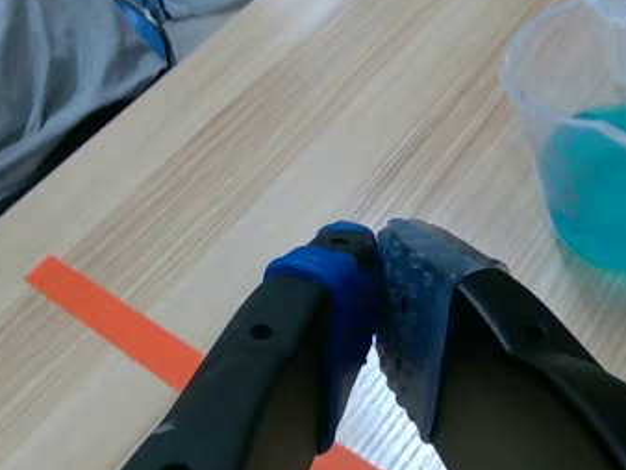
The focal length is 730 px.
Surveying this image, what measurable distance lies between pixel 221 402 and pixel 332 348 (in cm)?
3.0

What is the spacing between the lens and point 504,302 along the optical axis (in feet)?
0.31

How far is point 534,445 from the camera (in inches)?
3.26

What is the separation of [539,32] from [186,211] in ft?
0.68

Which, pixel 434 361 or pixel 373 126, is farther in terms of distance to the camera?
pixel 373 126

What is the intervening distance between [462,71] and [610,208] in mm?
173

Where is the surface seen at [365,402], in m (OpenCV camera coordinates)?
(0.021, 0.067, 0.291)

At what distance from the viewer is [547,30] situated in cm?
29.1

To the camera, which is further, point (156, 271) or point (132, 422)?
point (156, 271)

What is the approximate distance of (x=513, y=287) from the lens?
0.10m

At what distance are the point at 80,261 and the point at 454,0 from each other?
0.28m

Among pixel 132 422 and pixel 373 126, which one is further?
pixel 373 126

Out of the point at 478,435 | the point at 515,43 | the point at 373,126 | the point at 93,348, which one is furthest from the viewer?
the point at 373,126

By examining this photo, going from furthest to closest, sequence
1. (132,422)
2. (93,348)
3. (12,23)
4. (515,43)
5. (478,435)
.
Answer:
(12,23), (93,348), (132,422), (515,43), (478,435)

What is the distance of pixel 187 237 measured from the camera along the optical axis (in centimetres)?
38.7

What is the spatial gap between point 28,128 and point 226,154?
346mm

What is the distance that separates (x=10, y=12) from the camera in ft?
2.17

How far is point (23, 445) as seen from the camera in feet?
1.07

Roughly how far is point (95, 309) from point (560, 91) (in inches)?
9.65

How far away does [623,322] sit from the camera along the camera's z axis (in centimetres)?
28.2

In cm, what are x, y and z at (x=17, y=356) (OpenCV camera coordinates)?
(-14.7, 6.1, 36.4)

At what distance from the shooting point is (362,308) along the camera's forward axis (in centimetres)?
11.3

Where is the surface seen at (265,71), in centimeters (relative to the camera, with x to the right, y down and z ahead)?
(-3.1, -10.7, 47.4)
